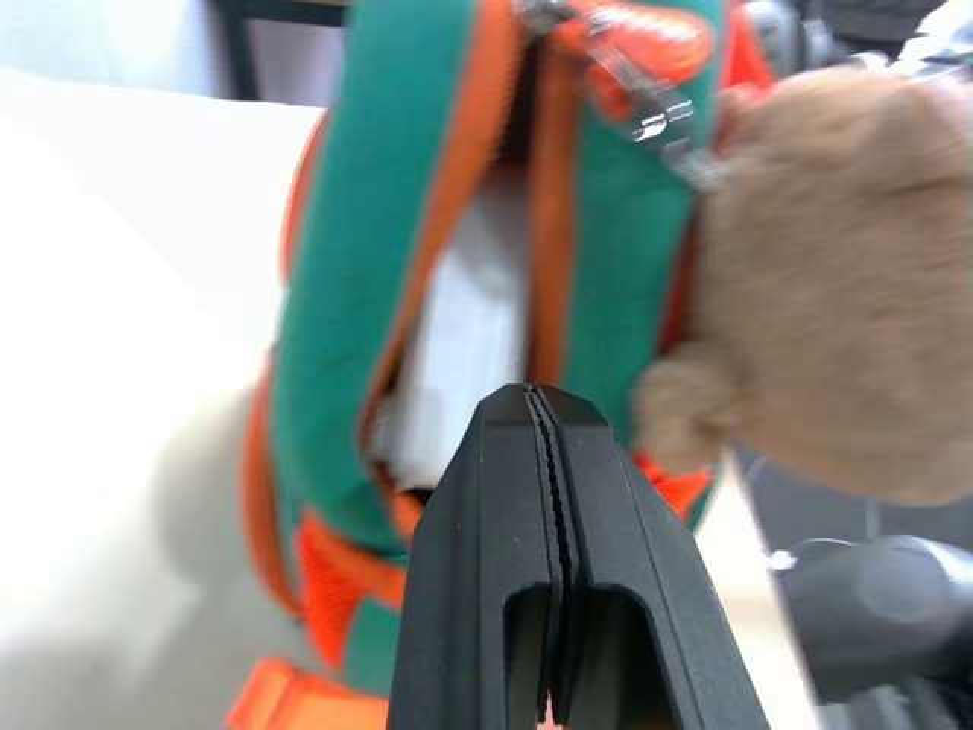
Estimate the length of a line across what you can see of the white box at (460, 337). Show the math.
Physical size ~ 2.2 cm
Edges: (419, 321), (524, 362)
Size in the image = sqrt((524 - 419)**2 + (362 - 321)**2) = 113 px
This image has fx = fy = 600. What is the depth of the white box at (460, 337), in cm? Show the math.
Depth = focal length * physical size / size in the image = 600 * 2.2 / 113 = 11.7 cm
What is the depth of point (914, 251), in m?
0.105
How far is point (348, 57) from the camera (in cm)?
10.2
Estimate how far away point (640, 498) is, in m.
0.068
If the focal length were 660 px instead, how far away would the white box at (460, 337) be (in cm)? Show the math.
Depth = focal length * physical size / size in the image = 660 * 2.2 / 113 = 12.8 cm
